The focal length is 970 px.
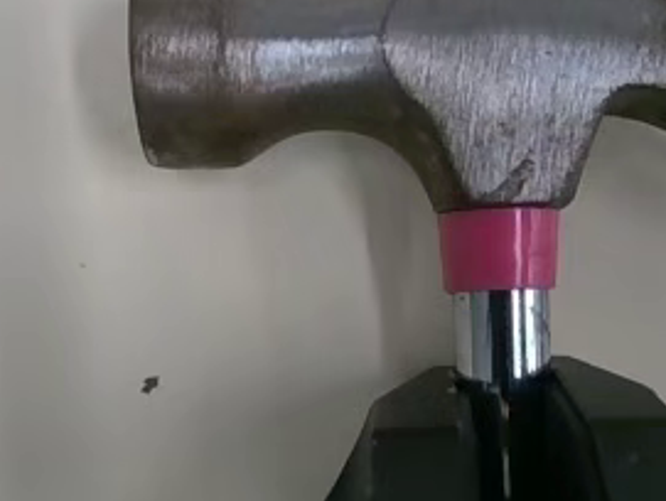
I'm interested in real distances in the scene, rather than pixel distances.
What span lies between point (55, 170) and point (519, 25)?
0.05m

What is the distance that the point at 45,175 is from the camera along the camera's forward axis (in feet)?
0.34

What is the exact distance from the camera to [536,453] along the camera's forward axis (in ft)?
0.30

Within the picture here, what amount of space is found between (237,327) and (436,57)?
36 mm

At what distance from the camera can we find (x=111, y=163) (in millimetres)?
105

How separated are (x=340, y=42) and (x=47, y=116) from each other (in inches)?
1.35

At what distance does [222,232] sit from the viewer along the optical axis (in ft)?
0.35

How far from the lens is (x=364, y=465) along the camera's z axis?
75 mm

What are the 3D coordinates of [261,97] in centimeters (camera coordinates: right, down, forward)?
(-0.6, -1.4, 9.1)

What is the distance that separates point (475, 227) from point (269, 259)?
0.03 metres

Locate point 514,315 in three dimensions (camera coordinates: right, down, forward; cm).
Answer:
(1.8, 0.6, 9.3)

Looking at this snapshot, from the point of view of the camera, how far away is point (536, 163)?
0.09 meters

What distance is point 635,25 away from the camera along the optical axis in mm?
89

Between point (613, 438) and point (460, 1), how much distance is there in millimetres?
42

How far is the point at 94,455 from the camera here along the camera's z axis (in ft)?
0.34

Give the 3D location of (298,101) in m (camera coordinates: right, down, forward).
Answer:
(-0.003, -0.014, 0.091)

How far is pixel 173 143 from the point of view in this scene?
0.09 m
